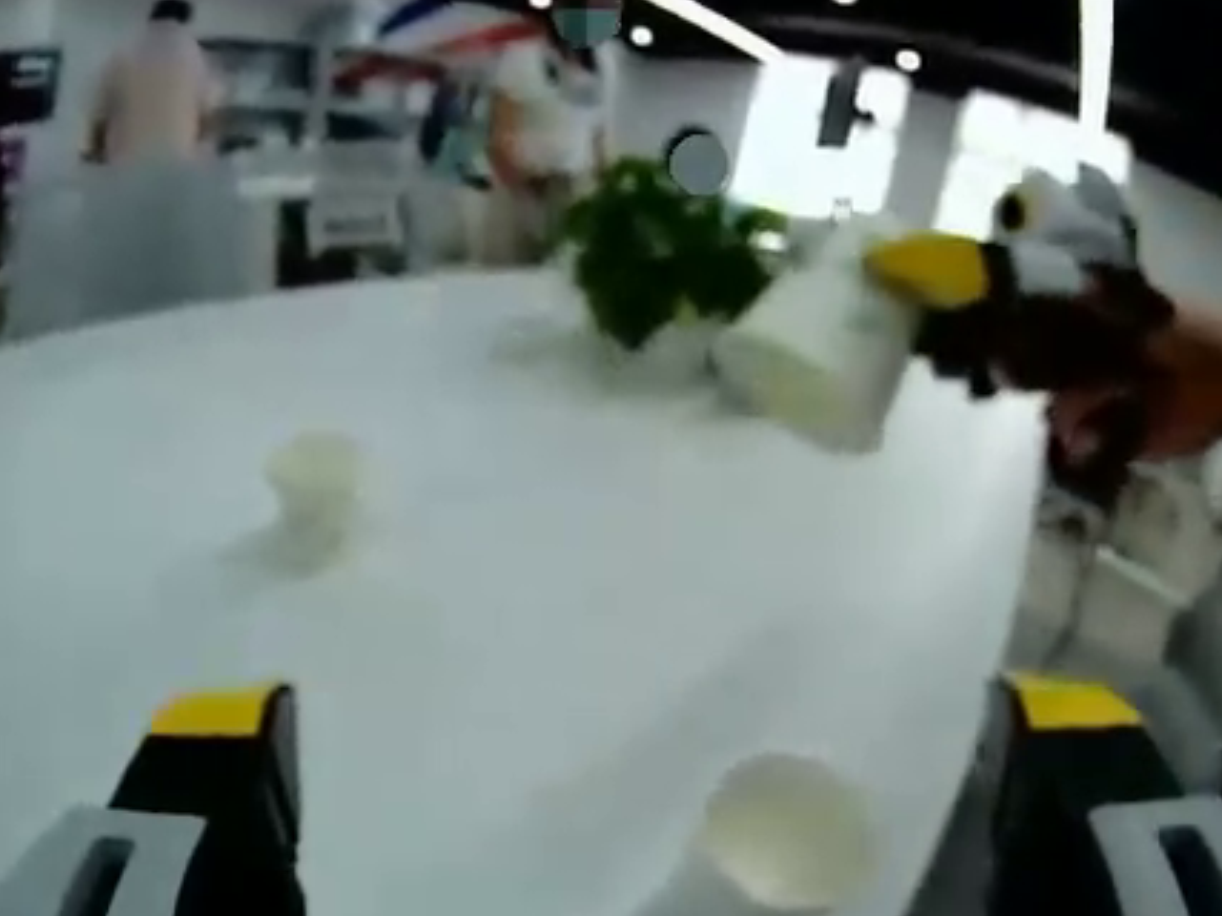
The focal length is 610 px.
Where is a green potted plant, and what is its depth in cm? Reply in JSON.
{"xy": [662, 256], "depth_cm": 72.2}
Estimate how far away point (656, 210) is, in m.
0.763
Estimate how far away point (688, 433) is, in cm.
73.9
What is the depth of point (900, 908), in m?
0.231
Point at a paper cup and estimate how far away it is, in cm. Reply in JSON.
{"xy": [776, 857], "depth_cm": 18.6}
